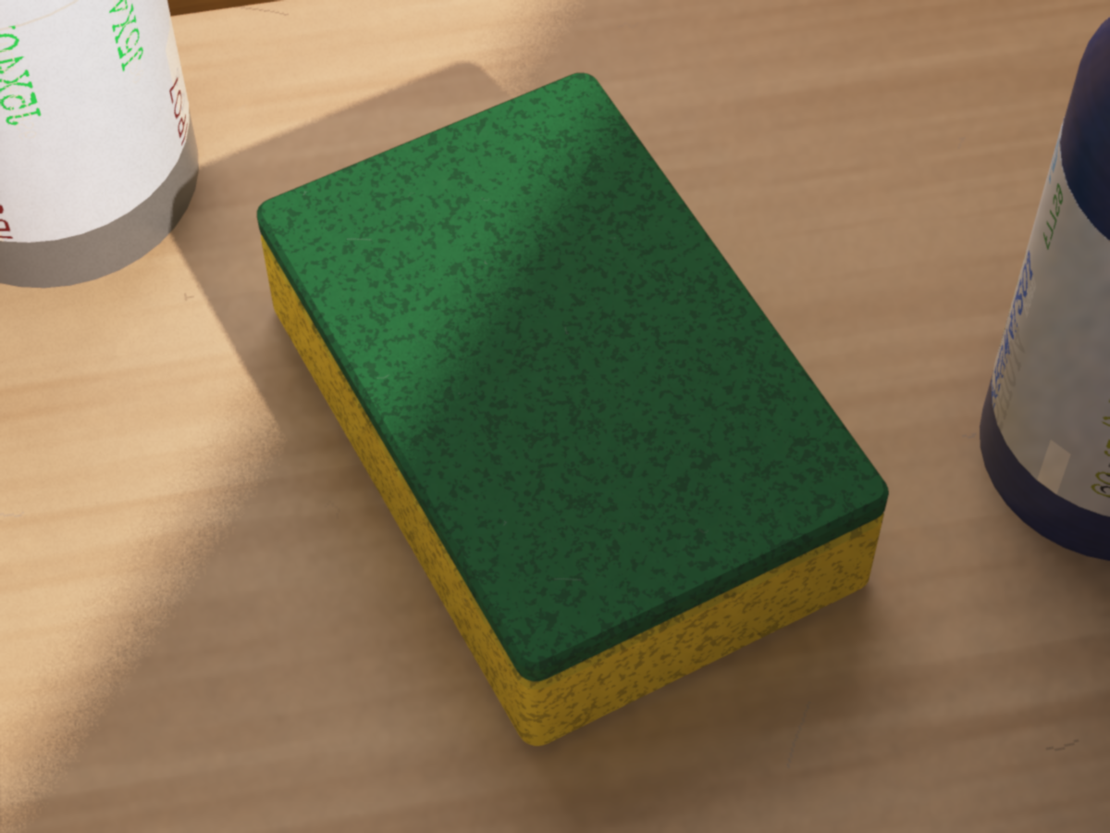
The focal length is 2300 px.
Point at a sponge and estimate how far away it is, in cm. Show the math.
Pixel: (569, 404)
Edge pixels: (428, 133), (728, 653)
Size in the image = √((728 − 428)² + (653 − 133)²) = 600 px
Real size ≈ 11.2 cm
Distance from the camera = focal length × real size / size in the image = 2300 × 11.2 / 600 = 42.9 cm
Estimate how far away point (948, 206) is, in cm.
46.1
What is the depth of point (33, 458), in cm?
43.0
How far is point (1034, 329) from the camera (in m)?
0.386
